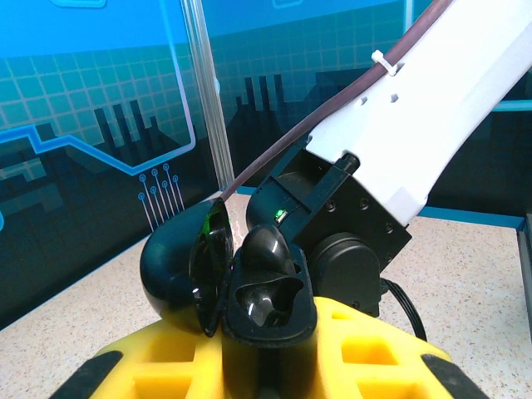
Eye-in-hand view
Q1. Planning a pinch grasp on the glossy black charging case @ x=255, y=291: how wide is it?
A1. 3.8 centimetres

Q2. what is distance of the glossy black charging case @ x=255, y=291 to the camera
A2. 7.4 centimetres

